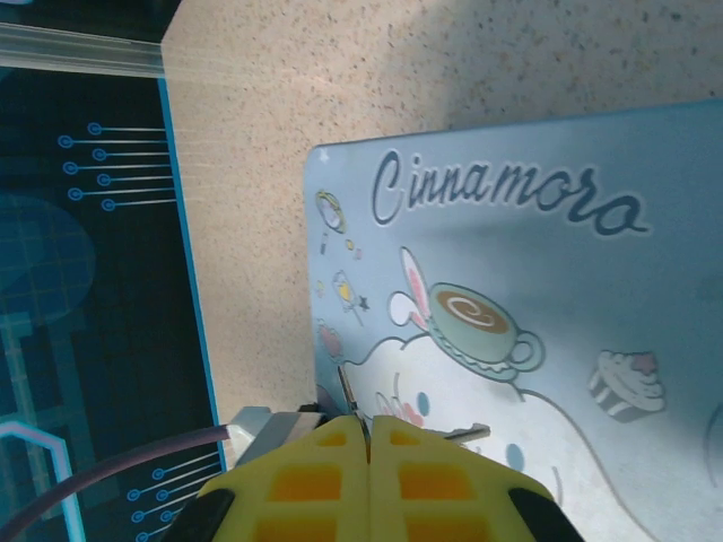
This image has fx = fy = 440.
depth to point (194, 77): 20.1 in
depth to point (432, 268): 4.8 in
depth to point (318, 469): 2.8 in
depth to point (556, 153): 3.5 in
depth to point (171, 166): 27.5 in
